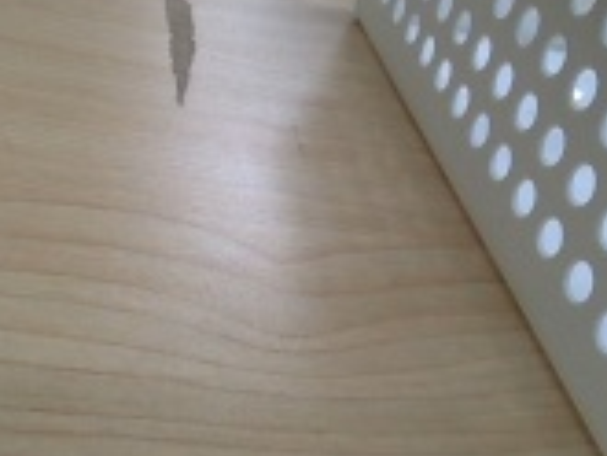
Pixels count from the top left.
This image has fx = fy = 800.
> is the point at (141, 16) behind the point at (148, 178) depth-wise
Reply YES or NO.
YES
> Work out how far the point at (292, 233) is from the camera's viewpoint. A rough figure will do. Answer in a sentence.
I'd say 203 mm.
> Please report the distance between the lens and the point at (137, 318). A rough figure will do. Answer in a sentence.
The depth is 164 mm.
> Can you estimate how far the point at (137, 318) is from the point at (380, 343)? A rough figure will do. Tell me briefly.
Estimated: 55 mm.
